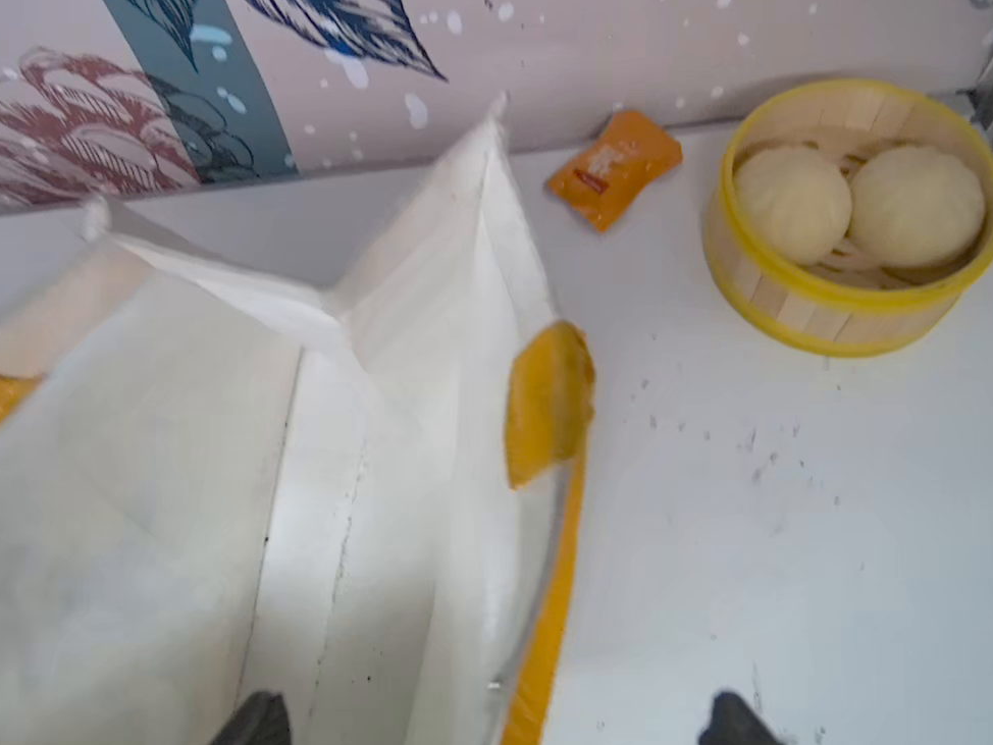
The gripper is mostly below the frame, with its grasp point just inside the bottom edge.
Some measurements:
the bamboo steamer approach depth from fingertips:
31 cm
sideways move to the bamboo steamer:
22 cm right
